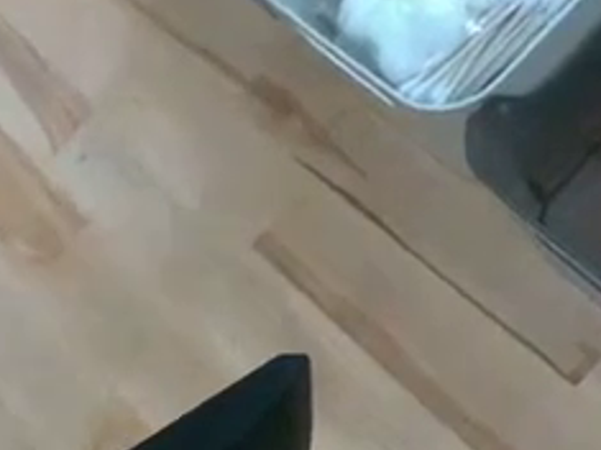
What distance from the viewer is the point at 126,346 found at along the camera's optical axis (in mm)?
396

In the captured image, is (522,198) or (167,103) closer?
(522,198)

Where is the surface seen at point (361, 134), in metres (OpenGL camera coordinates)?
(0.029, 0.042, -0.389)

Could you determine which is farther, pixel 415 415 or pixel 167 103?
pixel 167 103

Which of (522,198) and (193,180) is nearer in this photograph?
(522,198)

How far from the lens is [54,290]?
426mm

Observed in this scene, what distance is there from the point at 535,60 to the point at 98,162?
9.71 inches

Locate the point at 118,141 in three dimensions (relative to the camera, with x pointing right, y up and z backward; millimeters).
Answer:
(-90, 42, -446)

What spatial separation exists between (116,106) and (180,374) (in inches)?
6.09

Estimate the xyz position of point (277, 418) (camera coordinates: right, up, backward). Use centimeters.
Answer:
(-0.2, -2.0, -8.8)

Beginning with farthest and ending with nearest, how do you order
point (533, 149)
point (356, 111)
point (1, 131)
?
point (1, 131) → point (356, 111) → point (533, 149)

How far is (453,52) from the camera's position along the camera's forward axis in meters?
0.341

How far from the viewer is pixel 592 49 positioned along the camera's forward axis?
303 millimetres

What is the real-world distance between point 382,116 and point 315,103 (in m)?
0.036

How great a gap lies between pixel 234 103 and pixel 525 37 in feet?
0.511

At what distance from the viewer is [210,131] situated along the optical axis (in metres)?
0.425

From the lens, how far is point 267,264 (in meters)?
0.382

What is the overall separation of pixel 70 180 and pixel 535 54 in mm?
262

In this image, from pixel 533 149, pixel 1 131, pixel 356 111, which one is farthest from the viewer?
pixel 1 131

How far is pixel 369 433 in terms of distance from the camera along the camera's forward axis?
33.2cm

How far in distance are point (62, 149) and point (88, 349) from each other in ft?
0.375

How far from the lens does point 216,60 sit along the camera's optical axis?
442mm

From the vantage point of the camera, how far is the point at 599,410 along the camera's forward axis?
29.7cm
